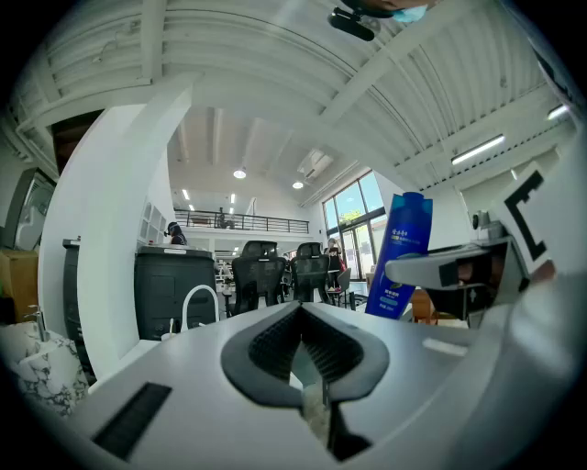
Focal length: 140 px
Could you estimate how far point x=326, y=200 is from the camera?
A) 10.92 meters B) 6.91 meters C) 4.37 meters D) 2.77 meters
B)
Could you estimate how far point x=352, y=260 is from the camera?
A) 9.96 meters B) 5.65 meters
B)
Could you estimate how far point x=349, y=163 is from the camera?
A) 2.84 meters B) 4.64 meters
B)
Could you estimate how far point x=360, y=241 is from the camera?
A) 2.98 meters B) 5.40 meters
B)
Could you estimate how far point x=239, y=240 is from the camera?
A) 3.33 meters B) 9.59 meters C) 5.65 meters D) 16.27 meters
C)
